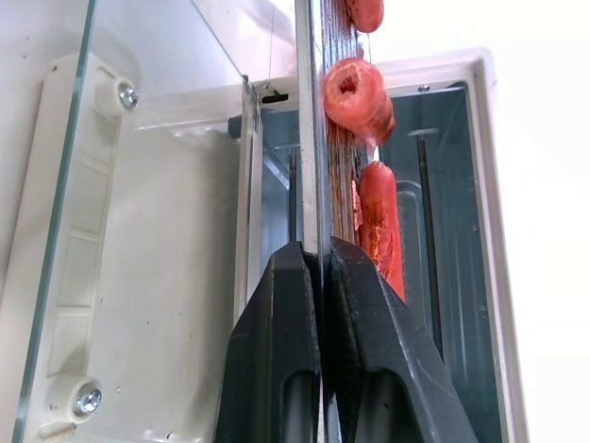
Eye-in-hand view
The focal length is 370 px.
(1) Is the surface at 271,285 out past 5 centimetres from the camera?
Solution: Yep
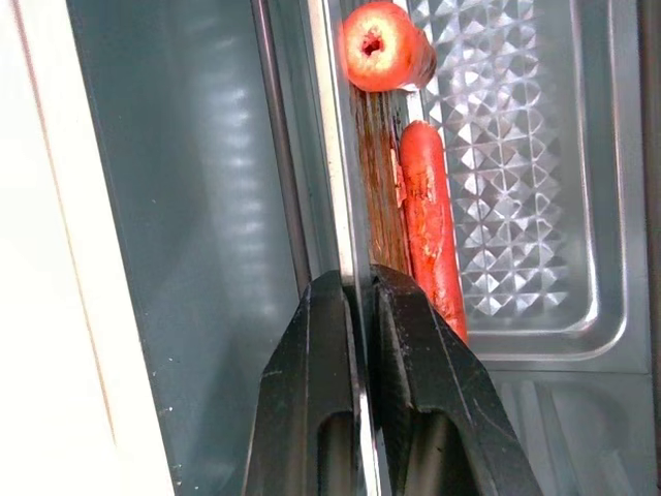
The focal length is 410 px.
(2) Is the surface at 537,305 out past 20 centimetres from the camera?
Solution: Yep
